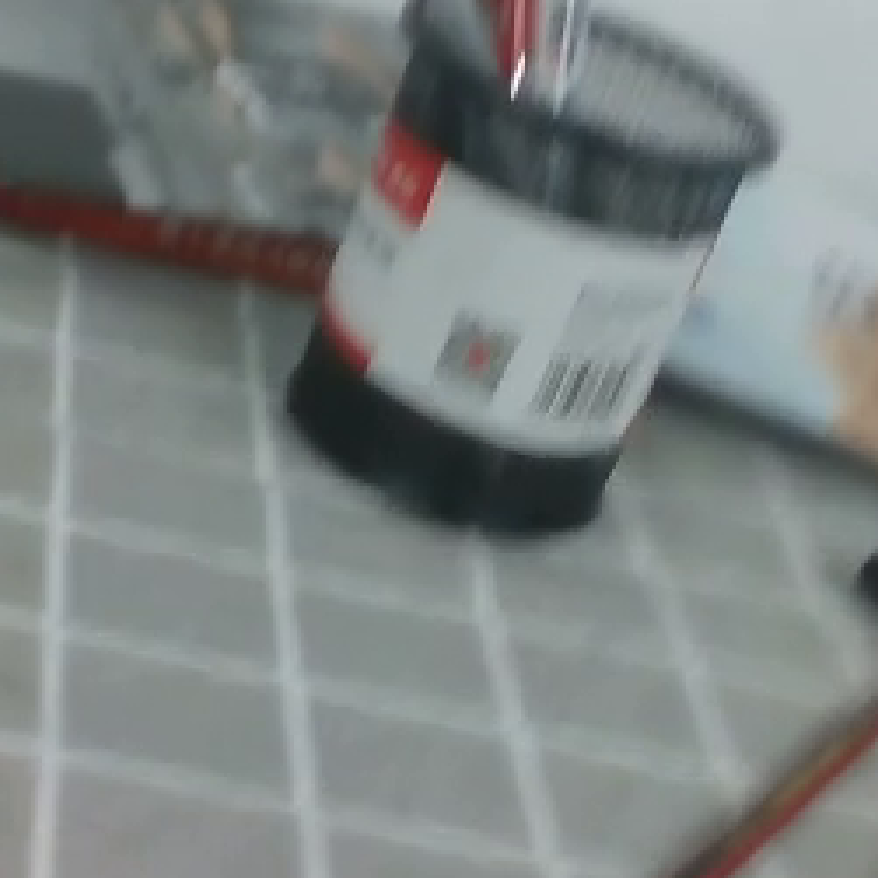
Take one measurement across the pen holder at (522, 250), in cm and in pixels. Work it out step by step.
Actual size: about 13.3 cm
Edges: (450, 520), (613, 18)
Size in pixels = sqrt((613 - 450)^2 + (520 - 18)^2) = 528 px
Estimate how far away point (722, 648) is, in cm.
48.3
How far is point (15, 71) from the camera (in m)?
0.590
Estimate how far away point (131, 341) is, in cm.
51.8
